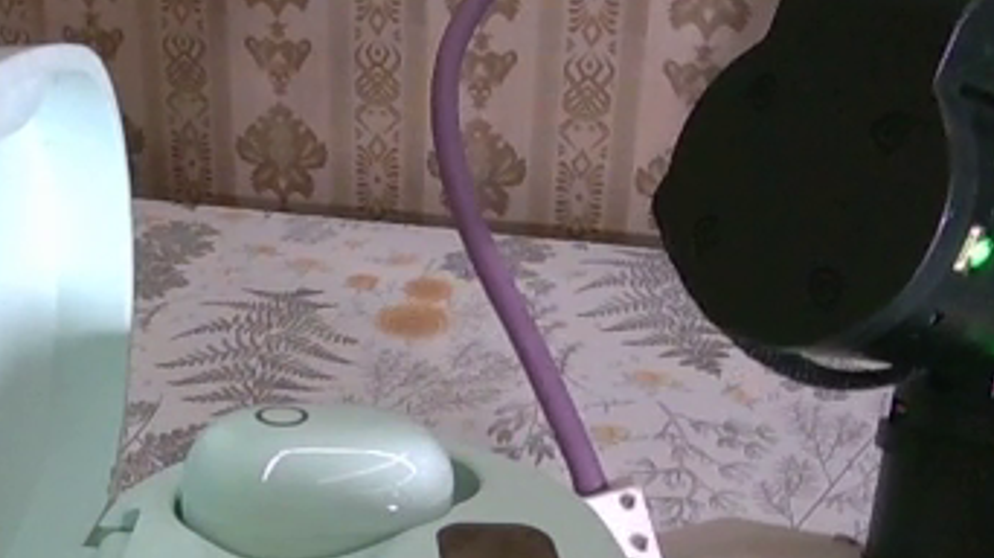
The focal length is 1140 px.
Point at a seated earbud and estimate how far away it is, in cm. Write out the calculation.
Location: (286, 483)
Opposite edges: (181, 483), (454, 483)
Span in the image = 454 - 181 = 273 px
Physical span ≈ 2.0 cm
Depth = focal length * physical span / span in the image = 1140 * 2.0 / 273 = 8.4 cm
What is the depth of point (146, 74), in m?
0.819
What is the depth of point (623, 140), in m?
0.744
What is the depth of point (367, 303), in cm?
64.2
